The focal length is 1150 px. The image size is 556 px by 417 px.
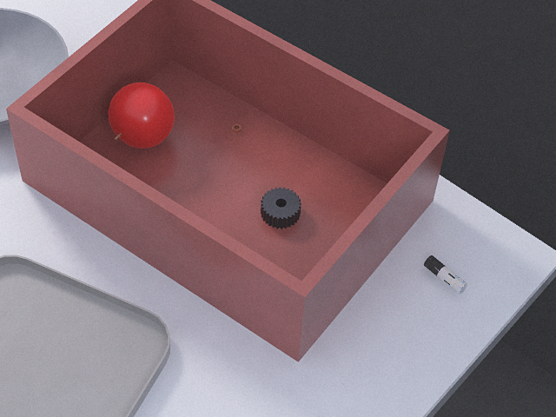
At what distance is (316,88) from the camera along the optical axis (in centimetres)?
126.4

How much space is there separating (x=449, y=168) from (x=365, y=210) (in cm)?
74.2

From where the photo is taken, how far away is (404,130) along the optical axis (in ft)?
3.999

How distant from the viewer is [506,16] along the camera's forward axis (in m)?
1.553

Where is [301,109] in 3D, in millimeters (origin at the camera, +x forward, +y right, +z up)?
(1307, 26, 113)

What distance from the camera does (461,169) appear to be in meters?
1.821

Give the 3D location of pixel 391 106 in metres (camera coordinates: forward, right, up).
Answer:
(1.211, 0.119, 0.108)

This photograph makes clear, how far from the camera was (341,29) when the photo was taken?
1810 millimetres

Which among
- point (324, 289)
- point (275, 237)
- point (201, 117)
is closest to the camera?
point (324, 289)

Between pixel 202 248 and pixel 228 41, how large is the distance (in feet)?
0.964

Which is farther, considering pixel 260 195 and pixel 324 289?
pixel 260 195

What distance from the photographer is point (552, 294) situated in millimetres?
1858

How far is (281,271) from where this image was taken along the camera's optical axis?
42.47 inches

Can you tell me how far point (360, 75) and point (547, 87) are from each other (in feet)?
1.183

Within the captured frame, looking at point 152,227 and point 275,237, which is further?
point 275,237

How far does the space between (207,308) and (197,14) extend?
0.346 metres

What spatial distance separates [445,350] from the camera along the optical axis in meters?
1.172
